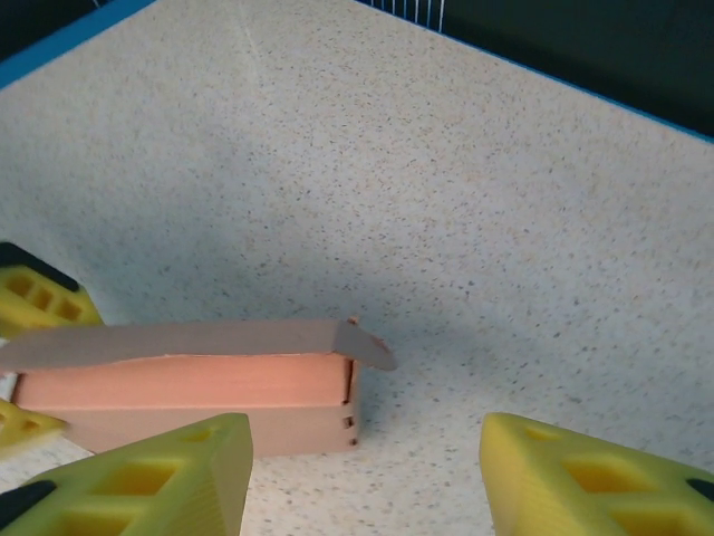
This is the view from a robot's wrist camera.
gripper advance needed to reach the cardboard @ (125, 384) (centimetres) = 7.9
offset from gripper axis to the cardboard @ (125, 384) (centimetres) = left 10.3 and down 5.5
